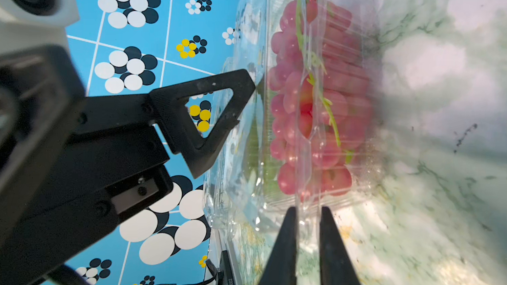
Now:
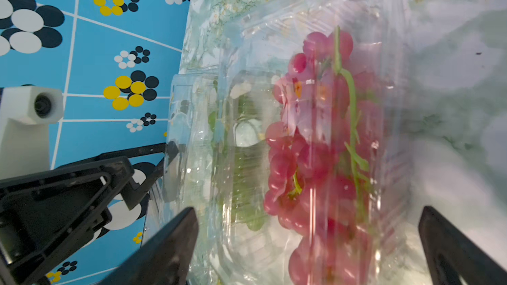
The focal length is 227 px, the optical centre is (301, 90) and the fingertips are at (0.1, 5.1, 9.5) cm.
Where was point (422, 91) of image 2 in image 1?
[396, 0]
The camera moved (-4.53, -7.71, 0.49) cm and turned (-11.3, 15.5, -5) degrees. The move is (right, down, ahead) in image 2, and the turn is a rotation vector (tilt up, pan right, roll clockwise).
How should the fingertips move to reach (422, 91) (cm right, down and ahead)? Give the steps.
Same point in image 1: (396, 0)
Lens distortion: small
Without the rotation = (396, 0) rotated by (11.3, -15.5, 5) degrees = (345, -41)
Disparity in y = -41 - 91 = -132 px
Pixels from centre = -41 - 90 = -131 px
Depth = (focal length * move down - pixels from centre * move ahead) / disparity = (227 * (-7.71) - (-131) * 0.49) / (-132) = (-1750.17 - (-64.19)) / (-132) = -1685.98 / (-132) = 12.8 cm
Right of the camera = (x - centre x) * depth / focal length = (422 - 301) * 12.8 / 227 = 6.8 cm
Down from the camera = (y - centre y) * depth / focal length = (91 - 90) * 12.8 / 227 = 0.1 cm
From the fingertips = (right, down, depth) - fingertips = (6.8, 0.1, 12.8) - (0.1, 5.1, 9.5) = (6.7, -5.0, 3.3) cm
Would closing now pinch that exact spot? no
